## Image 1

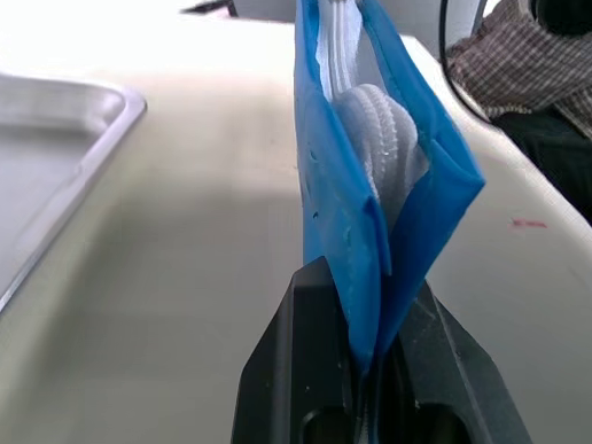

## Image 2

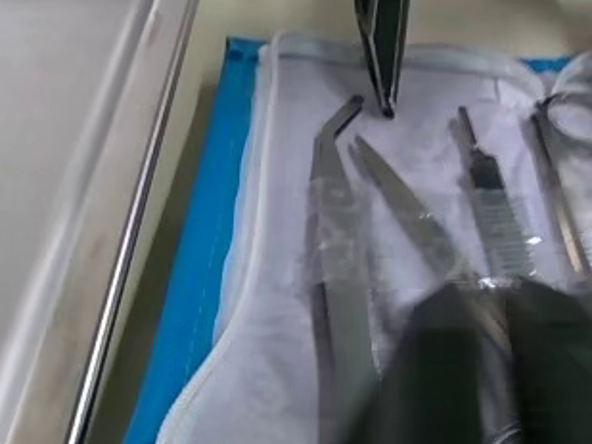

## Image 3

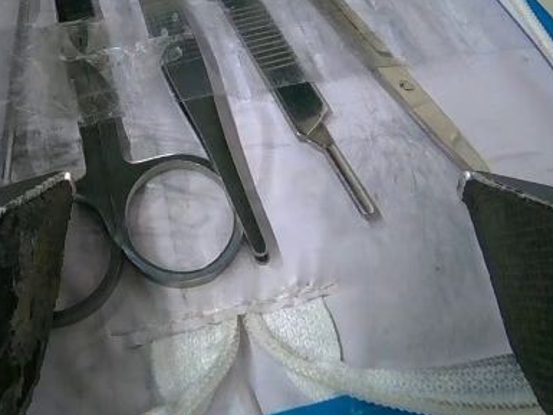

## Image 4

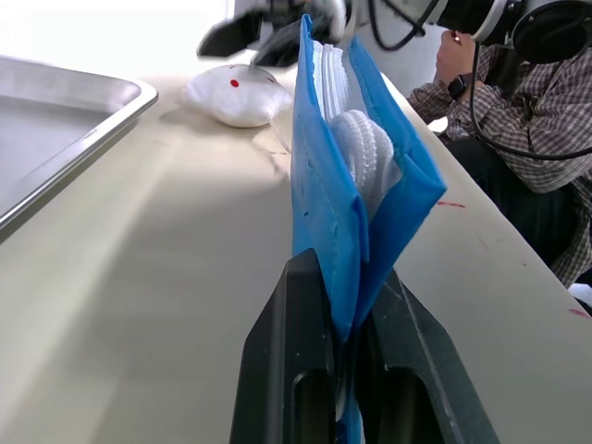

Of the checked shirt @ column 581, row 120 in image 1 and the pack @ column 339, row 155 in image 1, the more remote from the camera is the checked shirt.
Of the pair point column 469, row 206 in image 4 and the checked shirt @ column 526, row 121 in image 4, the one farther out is the checked shirt @ column 526, row 121 in image 4.
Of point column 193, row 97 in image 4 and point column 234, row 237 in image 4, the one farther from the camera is point column 193, row 97 in image 4.
